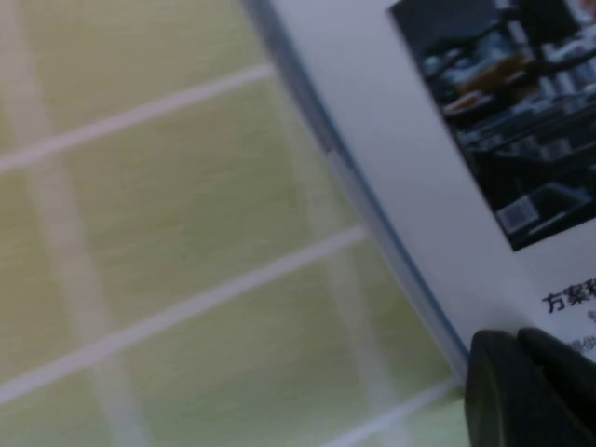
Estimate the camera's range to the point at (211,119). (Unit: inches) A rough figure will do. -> roughly 6 in
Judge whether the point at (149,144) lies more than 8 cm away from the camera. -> yes
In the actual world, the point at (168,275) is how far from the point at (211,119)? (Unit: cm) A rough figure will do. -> roughly 4 cm
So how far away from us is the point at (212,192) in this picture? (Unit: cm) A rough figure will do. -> roughly 14 cm
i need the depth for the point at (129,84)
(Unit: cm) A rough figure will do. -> roughly 14 cm
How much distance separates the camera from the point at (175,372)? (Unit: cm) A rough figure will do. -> roughly 14 cm
